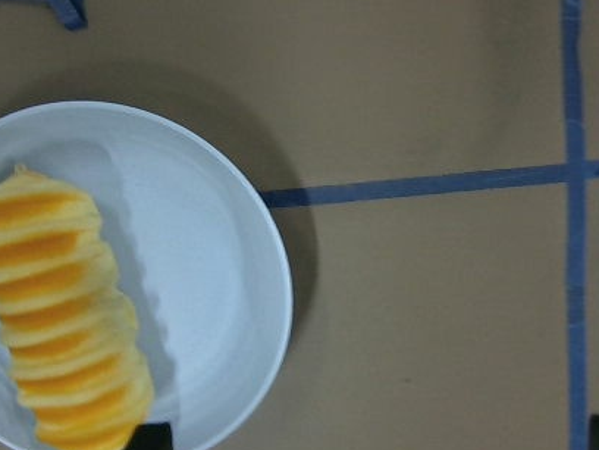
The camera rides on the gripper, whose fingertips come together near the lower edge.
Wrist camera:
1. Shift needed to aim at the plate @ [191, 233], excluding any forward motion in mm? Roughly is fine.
85 millimetres to the left, 15 millimetres up
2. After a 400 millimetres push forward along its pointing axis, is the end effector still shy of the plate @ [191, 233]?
no
